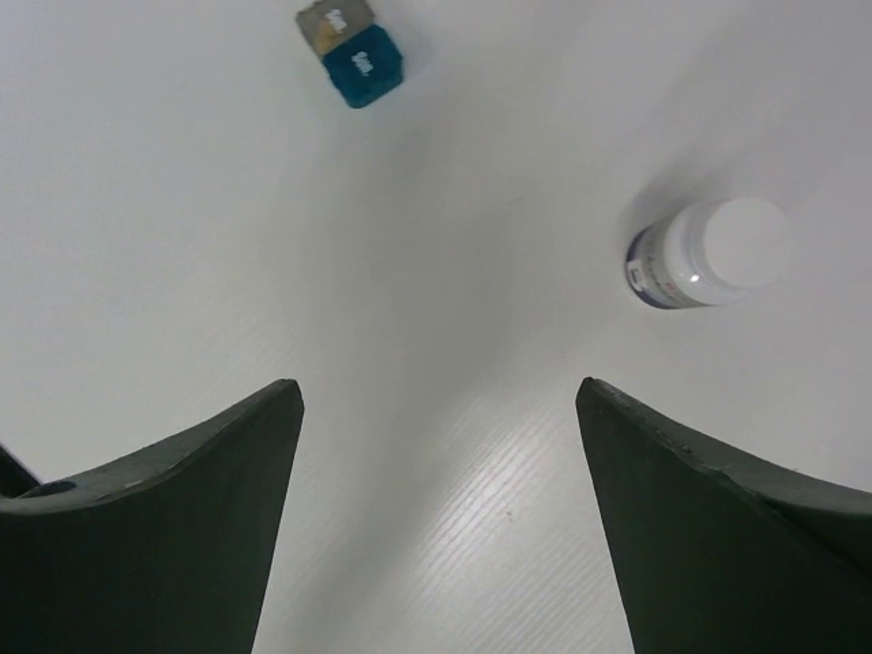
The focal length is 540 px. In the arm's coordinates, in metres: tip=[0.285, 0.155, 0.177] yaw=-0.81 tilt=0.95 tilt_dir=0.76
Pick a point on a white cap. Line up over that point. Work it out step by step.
White cap: pixel (745, 245)
Going straight down, the gripper lands at: (441, 375)
Error right in the image ≈ 0.129 m
Error up in the image ≈ 0.056 m
Image right, in the arm's axes = (cos(yaw), sin(yaw)) = (cos(-0.81), sin(-0.81)) = (0.689, -0.724)
Image up, in the arm's axes = (-sin(yaw), cos(yaw)) = (0.724, 0.689)
Move = error right * image right + error up * image up = 0.129 * (0.689, -0.724) + 0.056 * (0.724, 0.689) = (0.129, -0.055) m
Goal = tip + move = (0.285, 0.155) + (0.129, -0.055) = (0.414, 0.100) m
Distance to move = sqrt(0.129^2 + (-0.055)^2) = 0.140 m
Lined up before the move (within 0.02 m)? 0.140 >= 0.02, so no
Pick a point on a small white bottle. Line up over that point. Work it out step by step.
Small white bottle: pixel (713, 252)
Going straight down, the gripper lands at: (441, 375)
Error right in the image ≈ 0.115 m
Error up in the image ≈ 0.053 m
Image right, in the arm's axes = (cos(yaw), sin(yaw)) = (cos(-0.81), sin(-0.81)) = (0.689, -0.724)
Image up, in the arm's axes = (-sin(yaw), cos(yaw)) = (0.724, 0.689)
Move = error right * image right + error up * image up = 0.115 * (0.689, -0.724) + 0.053 * (0.724, 0.689) = (0.118, -0.047) m
Goal = tip + move = (0.285, 0.155) + (0.118, -0.047) = (0.403, 0.108) m
Distance to move = sqrt(0.118^2 + (-0.047)^2) = 0.127 m
Lined up before the move (within 0.02 m)? 0.127 >= 0.02, so no
